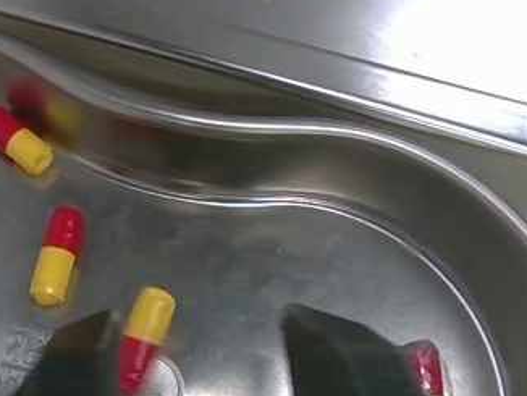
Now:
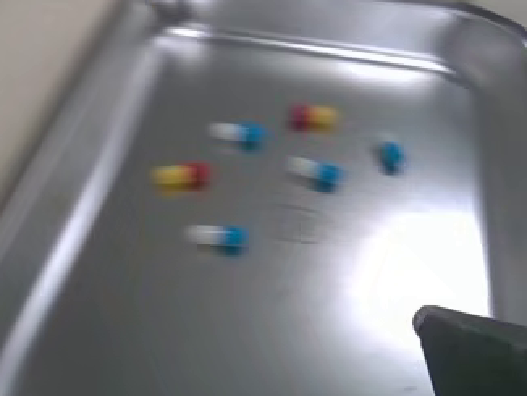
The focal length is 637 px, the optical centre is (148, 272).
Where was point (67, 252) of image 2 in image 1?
out of view
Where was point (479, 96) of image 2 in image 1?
out of view
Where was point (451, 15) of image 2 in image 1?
out of view
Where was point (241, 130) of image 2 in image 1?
out of view
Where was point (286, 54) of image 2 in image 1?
out of view
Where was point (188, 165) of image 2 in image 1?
out of view
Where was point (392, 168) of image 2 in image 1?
out of view
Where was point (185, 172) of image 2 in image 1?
out of view
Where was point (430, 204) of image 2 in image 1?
out of view
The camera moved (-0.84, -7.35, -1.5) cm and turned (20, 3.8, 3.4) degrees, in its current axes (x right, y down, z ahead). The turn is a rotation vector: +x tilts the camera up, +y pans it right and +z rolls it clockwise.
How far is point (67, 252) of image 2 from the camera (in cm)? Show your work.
Same point in image 1: out of view, so can't triangulate
Estimated depth ~ 24.4 cm
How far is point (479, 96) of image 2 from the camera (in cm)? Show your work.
Same point in image 1: out of view, so can't triangulate
Estimated depth ~ 30.1 cm
